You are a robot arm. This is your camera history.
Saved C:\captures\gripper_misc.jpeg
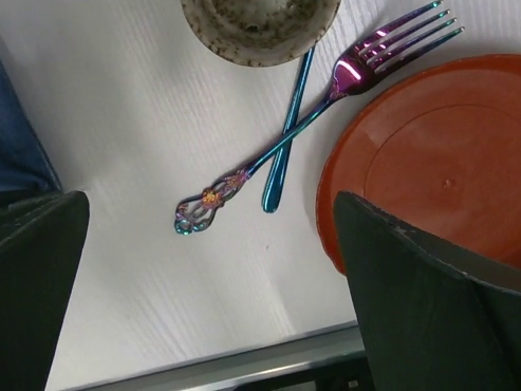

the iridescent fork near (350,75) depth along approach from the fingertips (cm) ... 10
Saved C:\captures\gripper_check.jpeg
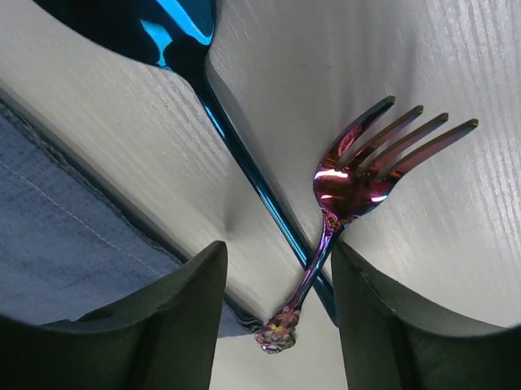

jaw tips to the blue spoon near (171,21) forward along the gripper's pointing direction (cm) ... 1
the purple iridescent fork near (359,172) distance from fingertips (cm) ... 6
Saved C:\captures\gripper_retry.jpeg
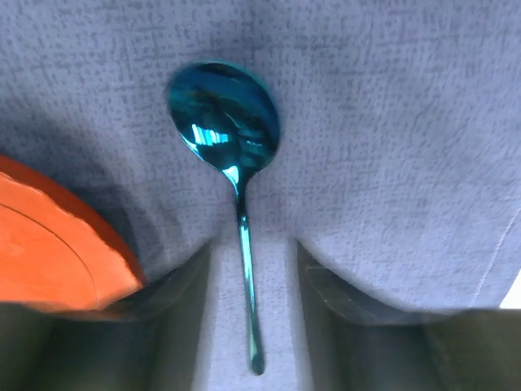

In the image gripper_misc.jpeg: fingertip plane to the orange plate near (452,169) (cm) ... 7
